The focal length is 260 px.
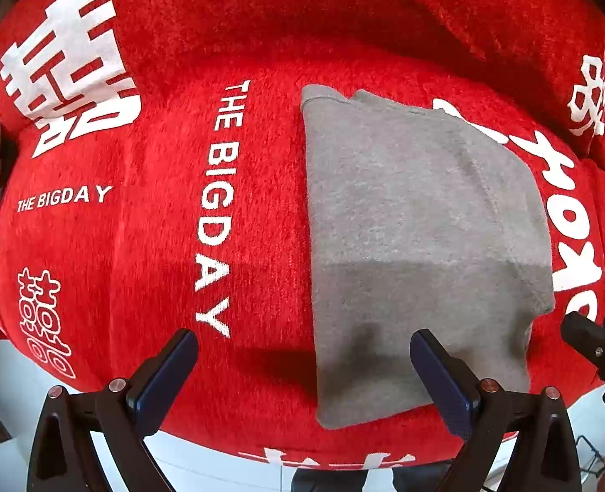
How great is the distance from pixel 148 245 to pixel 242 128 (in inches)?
6.10

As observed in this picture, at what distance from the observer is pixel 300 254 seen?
208 millimetres

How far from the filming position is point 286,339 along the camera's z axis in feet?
0.64

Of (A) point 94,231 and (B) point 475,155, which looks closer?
(B) point 475,155

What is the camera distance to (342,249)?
6.43 inches

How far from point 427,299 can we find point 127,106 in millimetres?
457

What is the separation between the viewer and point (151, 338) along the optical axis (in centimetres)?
21.2

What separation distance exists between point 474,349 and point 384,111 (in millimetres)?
212

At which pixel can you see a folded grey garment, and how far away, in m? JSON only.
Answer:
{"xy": [418, 239], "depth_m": 0.160}

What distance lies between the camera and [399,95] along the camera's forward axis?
0.813ft

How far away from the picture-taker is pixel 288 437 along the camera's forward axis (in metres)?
0.19

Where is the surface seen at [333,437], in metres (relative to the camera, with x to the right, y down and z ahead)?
(0.029, 0.174, 0.187)

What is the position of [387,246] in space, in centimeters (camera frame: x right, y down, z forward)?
(5.4, 0.0, 16.0)

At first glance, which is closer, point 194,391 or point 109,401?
point 109,401

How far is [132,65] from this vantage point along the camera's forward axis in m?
0.24

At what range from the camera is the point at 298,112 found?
0.24 meters

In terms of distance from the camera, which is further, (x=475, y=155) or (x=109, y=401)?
(x=475, y=155)

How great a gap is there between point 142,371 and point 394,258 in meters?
0.15

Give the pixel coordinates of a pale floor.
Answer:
(218, 480)
